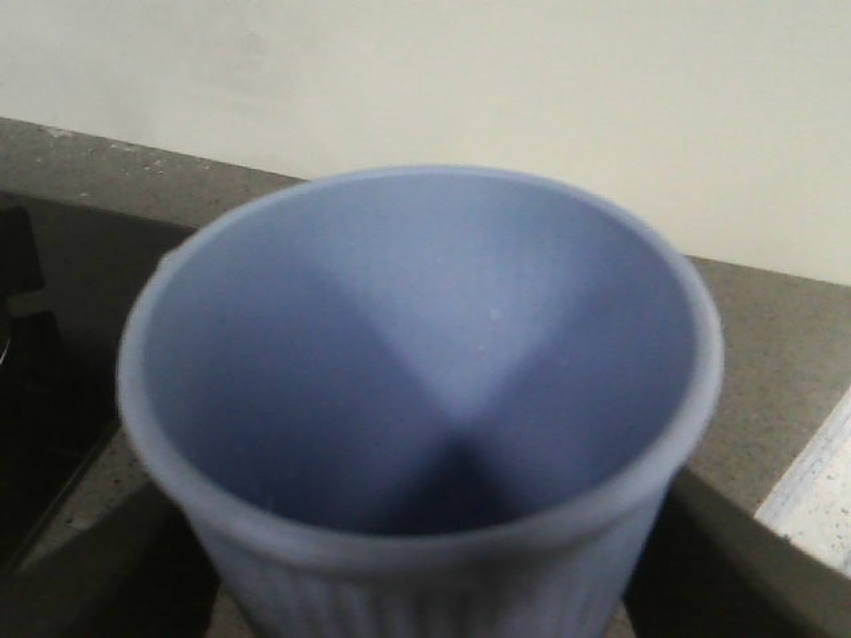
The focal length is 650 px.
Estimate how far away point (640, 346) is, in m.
0.10
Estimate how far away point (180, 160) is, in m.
0.51
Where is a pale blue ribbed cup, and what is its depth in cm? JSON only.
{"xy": [426, 360], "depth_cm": 13.1}
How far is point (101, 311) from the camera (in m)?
0.36
